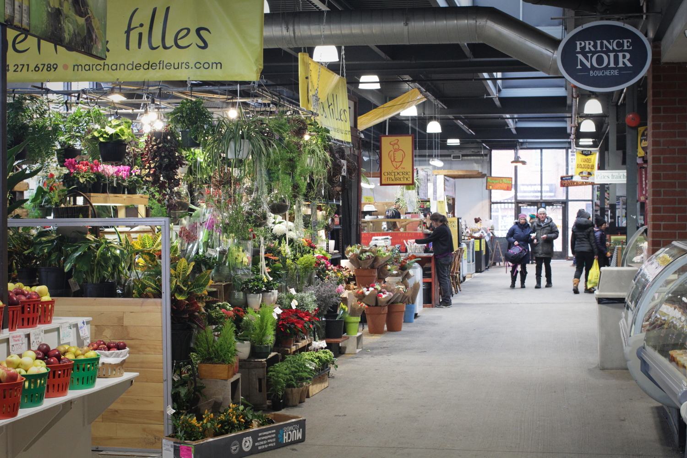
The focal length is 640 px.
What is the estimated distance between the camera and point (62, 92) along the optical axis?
6.12 meters

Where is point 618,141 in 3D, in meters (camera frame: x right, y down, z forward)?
(5.43, -1.73, 12.58)

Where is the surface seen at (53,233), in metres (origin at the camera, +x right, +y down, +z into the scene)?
(-2.02, 0.03, 4.45)

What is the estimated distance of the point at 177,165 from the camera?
16.8 ft

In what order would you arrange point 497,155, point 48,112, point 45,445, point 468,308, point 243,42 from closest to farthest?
point 45,445
point 243,42
point 48,112
point 468,308
point 497,155

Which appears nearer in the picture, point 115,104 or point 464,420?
point 464,420

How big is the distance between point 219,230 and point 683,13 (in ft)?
12.8

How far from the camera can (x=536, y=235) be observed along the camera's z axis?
1333 centimetres

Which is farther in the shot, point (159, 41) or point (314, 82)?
point (314, 82)

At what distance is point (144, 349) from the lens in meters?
3.93

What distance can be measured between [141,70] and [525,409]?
3.72 meters

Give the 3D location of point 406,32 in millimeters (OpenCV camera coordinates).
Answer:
(772, -2387, 7766)

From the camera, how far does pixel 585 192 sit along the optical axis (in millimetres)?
24125

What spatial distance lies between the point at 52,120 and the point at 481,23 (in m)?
4.94

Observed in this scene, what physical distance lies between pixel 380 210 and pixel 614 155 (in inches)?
324

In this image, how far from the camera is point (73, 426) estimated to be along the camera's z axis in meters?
3.42

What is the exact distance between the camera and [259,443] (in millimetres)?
3998

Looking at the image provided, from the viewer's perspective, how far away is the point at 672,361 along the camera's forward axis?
3.34 meters

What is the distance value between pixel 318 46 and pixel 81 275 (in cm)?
469

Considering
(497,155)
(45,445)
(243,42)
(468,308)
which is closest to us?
(45,445)

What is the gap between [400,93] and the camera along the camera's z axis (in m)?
15.3

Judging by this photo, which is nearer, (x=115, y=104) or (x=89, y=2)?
(x=89, y=2)

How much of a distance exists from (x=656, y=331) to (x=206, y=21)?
3.39 m
